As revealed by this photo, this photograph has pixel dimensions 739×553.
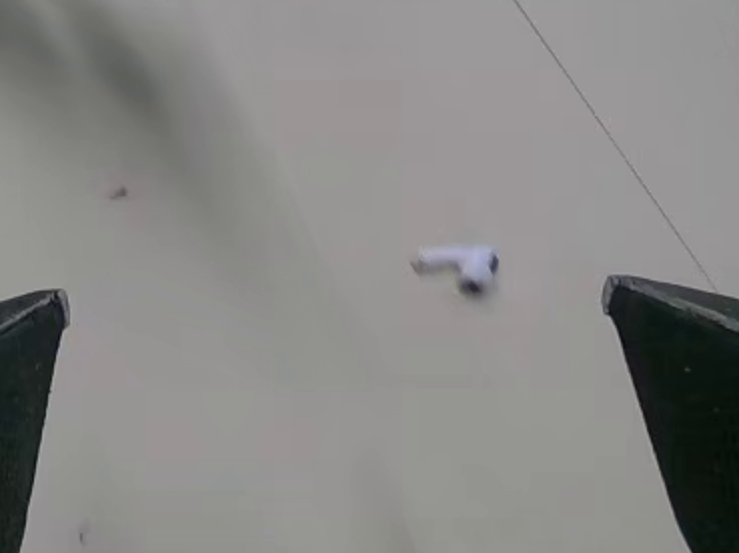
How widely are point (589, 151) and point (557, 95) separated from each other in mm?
32

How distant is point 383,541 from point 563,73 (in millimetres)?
247

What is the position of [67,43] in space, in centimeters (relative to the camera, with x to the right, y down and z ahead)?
(-11.0, -8.5, 27.0)

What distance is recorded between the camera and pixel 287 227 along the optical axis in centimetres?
26.6

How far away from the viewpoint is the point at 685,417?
0.294 feet

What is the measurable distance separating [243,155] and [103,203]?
56 mm

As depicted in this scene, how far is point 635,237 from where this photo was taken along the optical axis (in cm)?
33.3

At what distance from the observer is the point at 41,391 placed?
0.09 metres

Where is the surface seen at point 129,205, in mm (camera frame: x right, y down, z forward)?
(-78, -23, 246)

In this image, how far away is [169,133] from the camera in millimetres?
268

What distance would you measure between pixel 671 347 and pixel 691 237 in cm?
27.7

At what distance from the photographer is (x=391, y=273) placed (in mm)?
272

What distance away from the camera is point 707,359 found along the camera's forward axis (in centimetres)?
8.4

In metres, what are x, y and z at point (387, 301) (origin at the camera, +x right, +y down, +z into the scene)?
(0.005, 0.008, 0.265)

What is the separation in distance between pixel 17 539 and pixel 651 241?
300 mm

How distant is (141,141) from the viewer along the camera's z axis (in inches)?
10.28

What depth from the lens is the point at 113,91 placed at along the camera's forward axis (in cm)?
26.8
